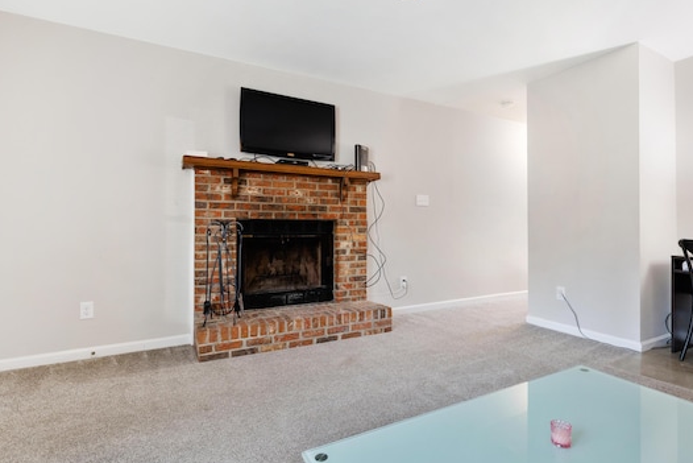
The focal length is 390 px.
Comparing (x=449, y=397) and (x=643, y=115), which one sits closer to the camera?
(x=449, y=397)

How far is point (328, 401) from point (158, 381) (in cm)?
105

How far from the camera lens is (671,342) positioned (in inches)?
110

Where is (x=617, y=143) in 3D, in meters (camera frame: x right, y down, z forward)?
(2.11, -0.69, 2.89)

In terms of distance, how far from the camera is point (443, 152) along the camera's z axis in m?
4.24

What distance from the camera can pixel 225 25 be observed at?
271 cm

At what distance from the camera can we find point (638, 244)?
2766mm

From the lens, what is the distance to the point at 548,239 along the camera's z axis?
3.43m

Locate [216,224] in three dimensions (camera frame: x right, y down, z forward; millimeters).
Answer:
(-1001, -54, 3116)

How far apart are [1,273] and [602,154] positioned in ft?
14.2

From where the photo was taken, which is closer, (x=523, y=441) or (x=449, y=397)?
(x=523, y=441)

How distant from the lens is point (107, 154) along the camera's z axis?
287cm

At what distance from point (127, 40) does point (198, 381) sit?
2.44 metres

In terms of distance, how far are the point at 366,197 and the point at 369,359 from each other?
166 centimetres

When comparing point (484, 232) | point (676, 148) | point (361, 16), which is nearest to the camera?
point (361, 16)

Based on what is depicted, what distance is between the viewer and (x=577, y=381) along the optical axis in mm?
1537

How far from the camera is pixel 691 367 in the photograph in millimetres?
2453

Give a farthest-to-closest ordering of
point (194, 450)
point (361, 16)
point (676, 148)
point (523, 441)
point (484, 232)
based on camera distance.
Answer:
point (484, 232)
point (676, 148)
point (361, 16)
point (194, 450)
point (523, 441)

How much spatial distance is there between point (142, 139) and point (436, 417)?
2.78 meters

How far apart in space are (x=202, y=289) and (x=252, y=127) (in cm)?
136

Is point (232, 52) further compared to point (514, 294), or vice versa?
point (514, 294)

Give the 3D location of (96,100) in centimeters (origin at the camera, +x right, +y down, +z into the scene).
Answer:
(-174, -92, 284)

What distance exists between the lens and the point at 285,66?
11.0 feet
